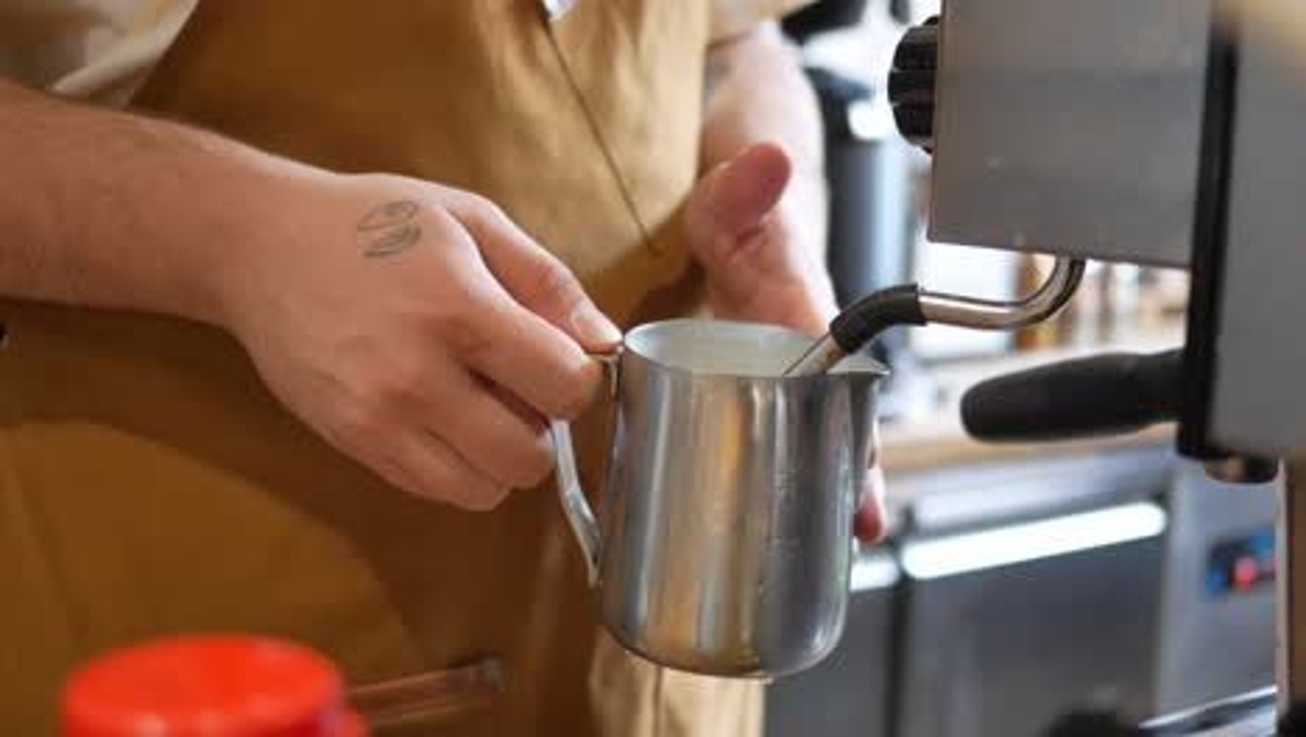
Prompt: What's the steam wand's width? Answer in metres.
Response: 0.013 m.

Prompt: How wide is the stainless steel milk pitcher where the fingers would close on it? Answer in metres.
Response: 0.101 m.

